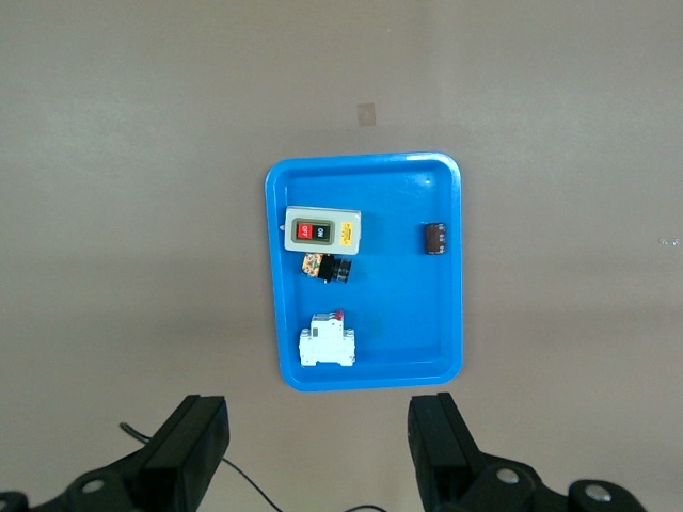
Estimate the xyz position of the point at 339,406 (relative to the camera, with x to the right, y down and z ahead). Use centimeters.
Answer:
(-0.8, 22.8, 64.2)

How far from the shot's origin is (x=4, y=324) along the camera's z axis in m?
0.617

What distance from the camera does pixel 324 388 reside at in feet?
1.996

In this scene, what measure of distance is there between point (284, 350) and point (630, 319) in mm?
520

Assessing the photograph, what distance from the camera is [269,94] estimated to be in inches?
22.10

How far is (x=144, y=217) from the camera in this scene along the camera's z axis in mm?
590

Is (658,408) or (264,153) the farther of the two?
(658,408)

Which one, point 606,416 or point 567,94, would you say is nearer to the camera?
point 567,94

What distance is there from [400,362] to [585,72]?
0.481 m

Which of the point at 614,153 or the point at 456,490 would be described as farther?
the point at 614,153

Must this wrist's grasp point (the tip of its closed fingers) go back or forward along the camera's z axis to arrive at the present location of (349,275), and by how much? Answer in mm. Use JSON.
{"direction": "forward", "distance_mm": 441}

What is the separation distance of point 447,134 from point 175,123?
376 mm

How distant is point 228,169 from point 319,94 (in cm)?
16.2

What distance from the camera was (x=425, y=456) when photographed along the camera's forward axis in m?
0.117

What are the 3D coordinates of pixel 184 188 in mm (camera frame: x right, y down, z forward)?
(-227, -102, 583)

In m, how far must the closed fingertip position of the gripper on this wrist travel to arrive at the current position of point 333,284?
0.444

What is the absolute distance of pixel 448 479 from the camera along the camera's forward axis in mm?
111

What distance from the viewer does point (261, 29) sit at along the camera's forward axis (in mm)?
547

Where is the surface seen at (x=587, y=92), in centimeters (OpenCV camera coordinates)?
(33.3, -23.1, 56.2)

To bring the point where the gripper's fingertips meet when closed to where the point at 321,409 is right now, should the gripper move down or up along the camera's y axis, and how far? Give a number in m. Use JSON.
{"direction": "down", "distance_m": 0.169}

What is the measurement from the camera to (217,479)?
66.3 cm

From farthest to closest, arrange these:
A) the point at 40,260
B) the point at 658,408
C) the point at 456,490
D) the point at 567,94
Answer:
the point at 658,408 > the point at 40,260 > the point at 567,94 > the point at 456,490

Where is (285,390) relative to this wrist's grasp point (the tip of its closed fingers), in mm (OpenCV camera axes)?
(-81, 139, 473)

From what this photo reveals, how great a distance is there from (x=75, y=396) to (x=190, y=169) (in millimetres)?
400

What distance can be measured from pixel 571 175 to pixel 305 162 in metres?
0.375

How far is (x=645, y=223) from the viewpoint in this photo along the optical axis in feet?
1.950

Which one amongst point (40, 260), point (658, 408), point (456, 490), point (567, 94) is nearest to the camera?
point (456, 490)
